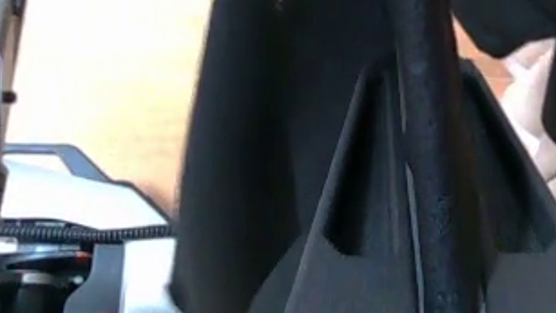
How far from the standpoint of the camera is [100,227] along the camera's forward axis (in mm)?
999

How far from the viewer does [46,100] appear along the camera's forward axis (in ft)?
4.207

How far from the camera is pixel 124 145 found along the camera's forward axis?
4.162 ft

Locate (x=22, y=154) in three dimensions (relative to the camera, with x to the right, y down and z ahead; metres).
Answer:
(-0.421, -0.007, 1.056)

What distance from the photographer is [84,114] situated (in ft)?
4.204

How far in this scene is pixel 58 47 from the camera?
132.3 centimetres

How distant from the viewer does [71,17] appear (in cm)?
134.9

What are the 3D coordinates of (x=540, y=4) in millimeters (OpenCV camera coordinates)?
(319, -185, 657)

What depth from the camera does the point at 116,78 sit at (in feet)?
4.309

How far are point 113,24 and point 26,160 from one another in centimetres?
42.9

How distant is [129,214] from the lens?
39.75 inches

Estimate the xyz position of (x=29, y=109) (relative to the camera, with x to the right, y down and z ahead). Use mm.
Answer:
(-497, -101, 1270)

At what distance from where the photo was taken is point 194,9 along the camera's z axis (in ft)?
4.544
